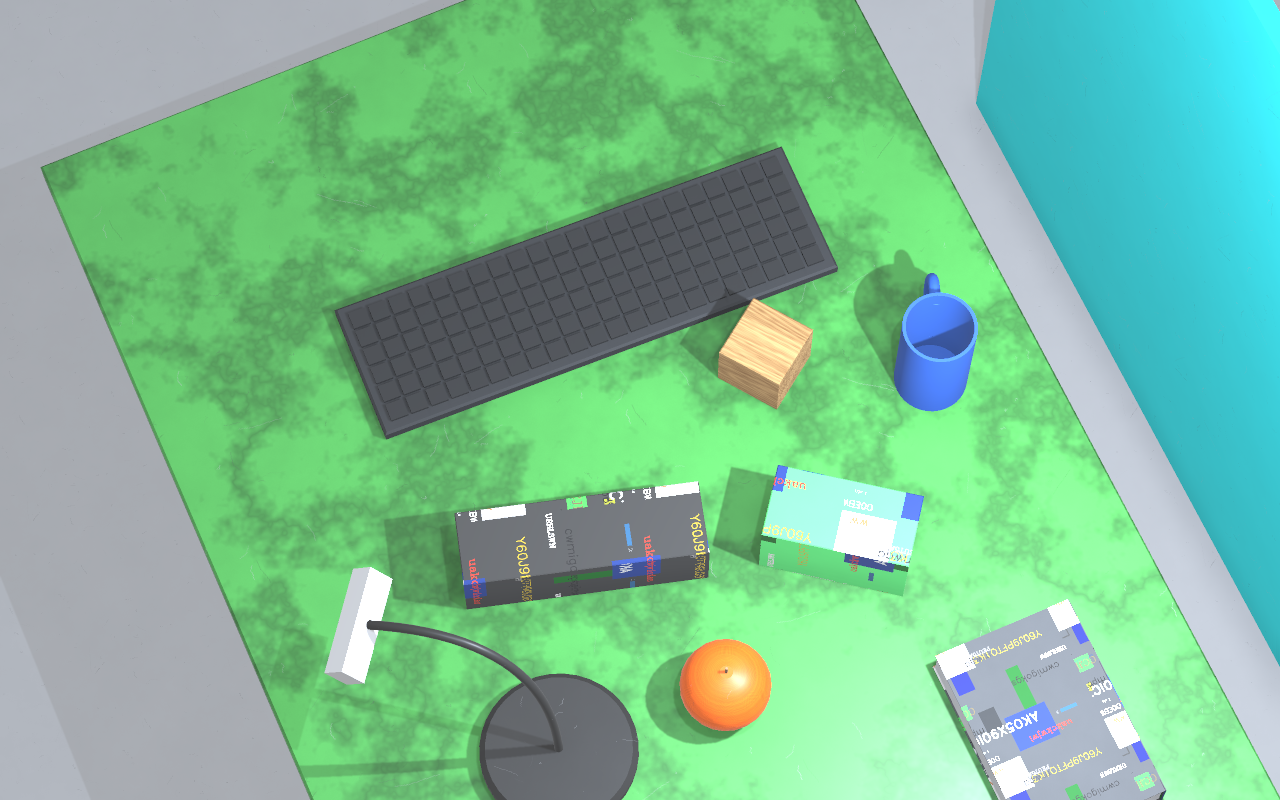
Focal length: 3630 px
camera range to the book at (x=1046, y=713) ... 3.1 m.
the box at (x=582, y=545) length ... 0.2 m.
